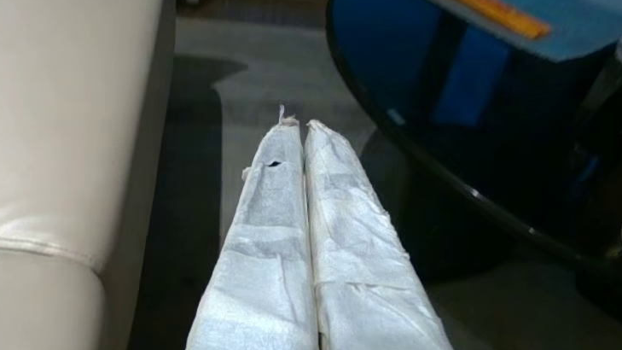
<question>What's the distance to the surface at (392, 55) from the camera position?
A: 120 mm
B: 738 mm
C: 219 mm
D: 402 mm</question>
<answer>B</answer>
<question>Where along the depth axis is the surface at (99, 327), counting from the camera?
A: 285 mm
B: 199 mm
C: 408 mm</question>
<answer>C</answer>
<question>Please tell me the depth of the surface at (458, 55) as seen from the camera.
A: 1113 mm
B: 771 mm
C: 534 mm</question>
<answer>B</answer>
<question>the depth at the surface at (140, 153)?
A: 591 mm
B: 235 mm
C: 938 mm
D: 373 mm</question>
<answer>A</answer>
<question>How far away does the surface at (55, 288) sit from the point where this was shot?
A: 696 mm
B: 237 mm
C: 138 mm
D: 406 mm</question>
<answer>D</answer>
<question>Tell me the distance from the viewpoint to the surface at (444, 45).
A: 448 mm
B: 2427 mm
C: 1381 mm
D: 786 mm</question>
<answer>D</answer>
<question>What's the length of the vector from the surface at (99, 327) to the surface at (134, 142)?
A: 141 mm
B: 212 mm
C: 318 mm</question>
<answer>B</answer>
